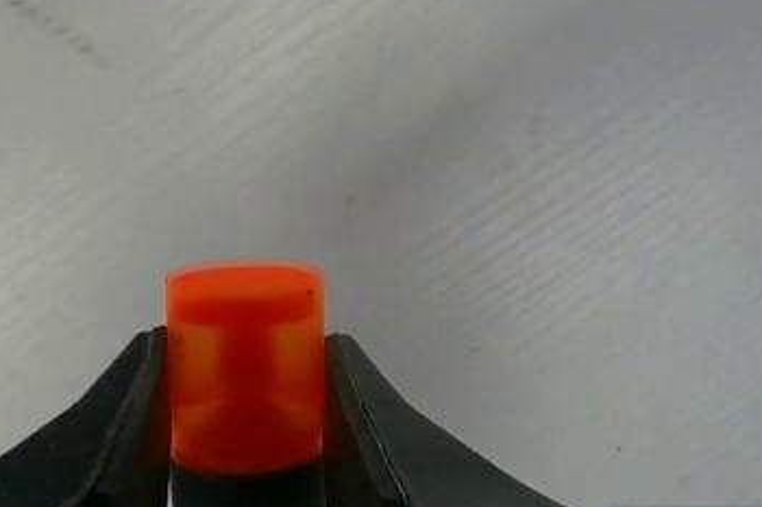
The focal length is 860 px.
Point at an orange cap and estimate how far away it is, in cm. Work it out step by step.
Position in the image: (244, 318)
Opposite edges: (246, 264), (246, 473)
Span in pixels = 473 - 264 = 209 px
Real span ≈ 3.4 cm
Distance = focal length * real span / span in pixels = 860 * 3.4 / 209 = 14.0 cm
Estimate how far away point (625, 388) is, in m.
0.216
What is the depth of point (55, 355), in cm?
23.3
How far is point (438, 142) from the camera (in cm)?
21.2
